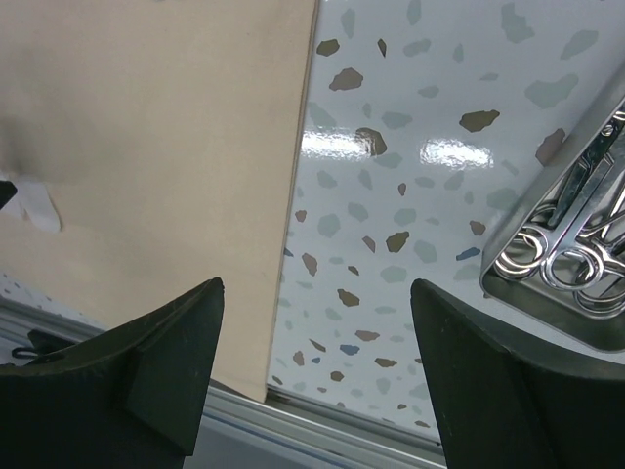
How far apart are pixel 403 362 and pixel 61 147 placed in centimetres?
35.7

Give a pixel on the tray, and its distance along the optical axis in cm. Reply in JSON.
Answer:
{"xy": [548, 294], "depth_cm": 23.6}

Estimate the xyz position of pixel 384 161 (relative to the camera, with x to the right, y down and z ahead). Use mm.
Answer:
(39, -49, 238)

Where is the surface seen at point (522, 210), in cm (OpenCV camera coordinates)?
(10.8, -1.6, 20.3)

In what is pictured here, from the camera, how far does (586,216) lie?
0.19 metres

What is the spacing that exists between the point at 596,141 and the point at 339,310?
0.676 feet

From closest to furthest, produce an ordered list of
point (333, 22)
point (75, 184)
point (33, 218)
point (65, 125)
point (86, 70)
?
point (333, 22) → point (86, 70) → point (65, 125) → point (75, 184) → point (33, 218)

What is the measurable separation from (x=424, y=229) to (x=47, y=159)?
35.2 centimetres

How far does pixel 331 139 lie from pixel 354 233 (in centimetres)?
6.8

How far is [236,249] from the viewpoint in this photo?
32.3cm

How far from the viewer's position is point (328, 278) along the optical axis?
0.30 metres

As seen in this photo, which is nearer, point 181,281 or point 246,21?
point 246,21

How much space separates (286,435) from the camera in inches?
17.68

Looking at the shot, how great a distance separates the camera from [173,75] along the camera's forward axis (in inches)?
10.28

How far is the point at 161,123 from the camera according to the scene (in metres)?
0.29

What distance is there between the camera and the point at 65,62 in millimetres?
292

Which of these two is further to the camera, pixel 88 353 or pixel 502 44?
pixel 502 44

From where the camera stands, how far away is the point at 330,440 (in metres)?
0.42
